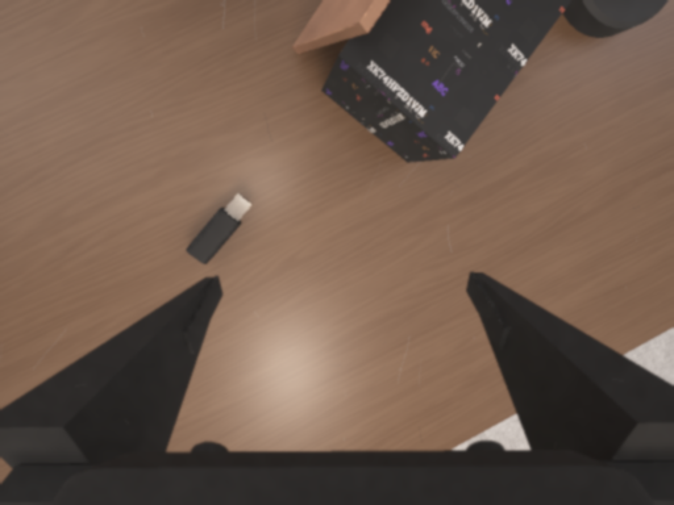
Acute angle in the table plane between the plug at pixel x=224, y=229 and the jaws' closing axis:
47°
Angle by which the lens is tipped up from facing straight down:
17°
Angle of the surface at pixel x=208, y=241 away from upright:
89°
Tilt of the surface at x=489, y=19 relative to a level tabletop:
0°
